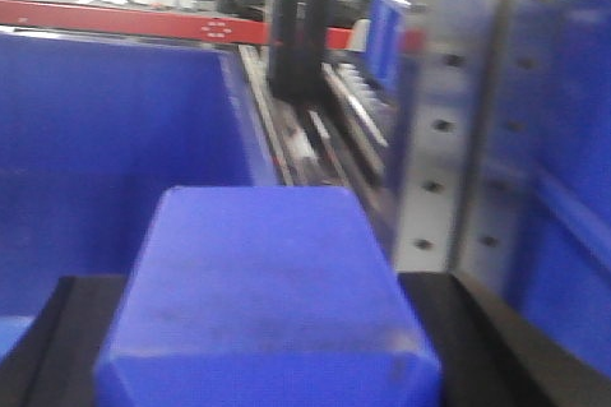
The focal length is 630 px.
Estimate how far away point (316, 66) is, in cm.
107.9
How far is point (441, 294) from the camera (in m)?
0.099
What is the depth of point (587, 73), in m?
0.475
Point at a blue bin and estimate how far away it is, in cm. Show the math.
Location: (267, 350)
Edge pixels: (111, 329), (421, 329)
Apparent size = 421 - 111 = 310 px
True size ≈ 3.6 cm
Distance from the camera = focal length × true size / apparent size = 630 × 3.6 / 310 = 7.3 cm
